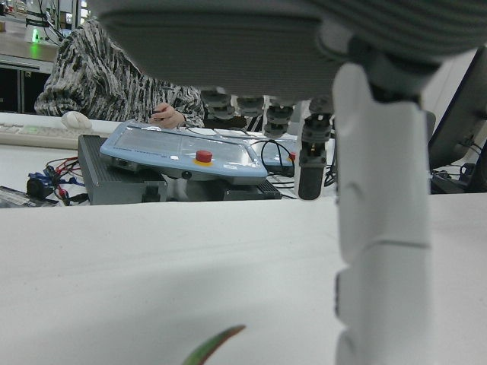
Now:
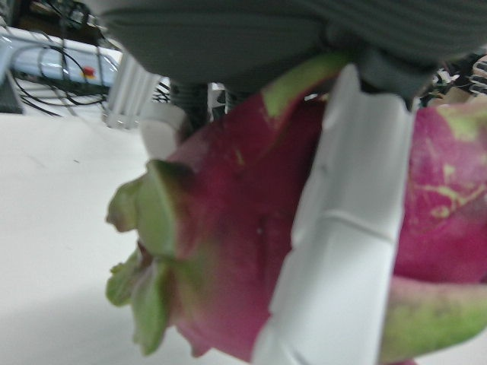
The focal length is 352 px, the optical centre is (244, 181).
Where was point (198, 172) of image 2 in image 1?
out of view
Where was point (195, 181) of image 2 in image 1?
out of view
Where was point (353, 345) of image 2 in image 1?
out of view
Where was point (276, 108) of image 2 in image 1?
out of view
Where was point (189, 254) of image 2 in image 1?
out of view
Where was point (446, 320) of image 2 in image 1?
out of view
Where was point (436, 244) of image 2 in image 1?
out of view
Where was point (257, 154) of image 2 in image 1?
out of view
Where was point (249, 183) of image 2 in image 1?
out of view
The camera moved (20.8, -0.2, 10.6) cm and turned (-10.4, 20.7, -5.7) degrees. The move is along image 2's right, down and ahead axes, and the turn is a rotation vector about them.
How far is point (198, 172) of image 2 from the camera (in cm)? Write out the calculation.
Same point in image 1: out of view, so can't triangulate
Depth ≈ 9.1 cm
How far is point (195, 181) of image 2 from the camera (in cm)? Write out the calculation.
Same point in image 1: out of view, so can't triangulate
Depth ≈ 9.0 cm
